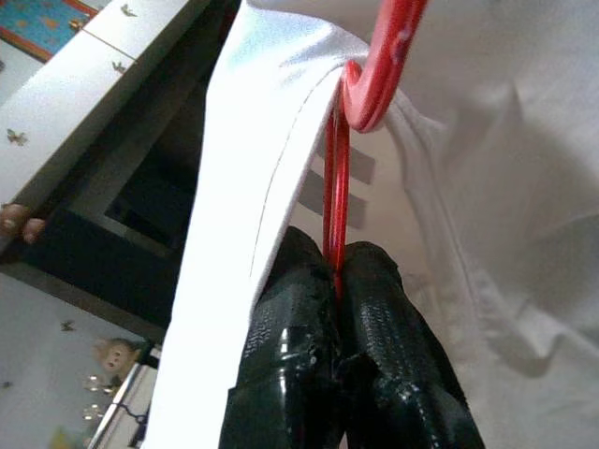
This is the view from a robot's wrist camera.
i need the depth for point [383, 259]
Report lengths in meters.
Approximately 0.08 m.
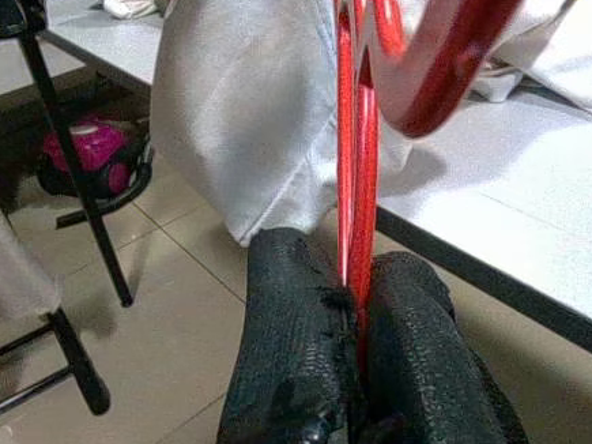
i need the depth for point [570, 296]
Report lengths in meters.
Approximately 0.22 m.
